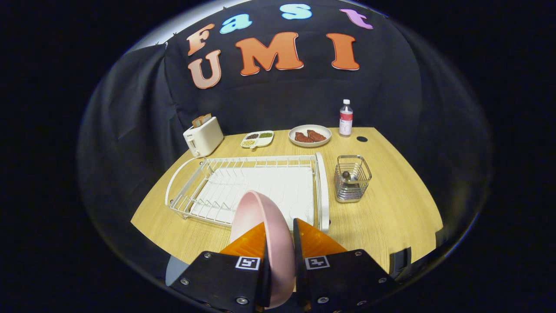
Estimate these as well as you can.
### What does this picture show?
A gripper holds a pink dish over a wooden table with a white dish rack, a toaster, a plate of food, a bottle and a wire basket, in front of a dark curtain with colourful letters.

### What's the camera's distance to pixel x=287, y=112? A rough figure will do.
73 cm

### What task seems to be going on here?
Putting a dish in the rack

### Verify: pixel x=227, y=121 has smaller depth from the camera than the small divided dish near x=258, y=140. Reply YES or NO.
NO

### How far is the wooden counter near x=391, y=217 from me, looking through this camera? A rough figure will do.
24 cm

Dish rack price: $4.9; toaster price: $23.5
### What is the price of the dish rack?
$4.9

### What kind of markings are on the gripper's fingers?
They have square black-and-white markers on them.

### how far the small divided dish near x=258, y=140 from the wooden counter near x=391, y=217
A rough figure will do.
63 cm

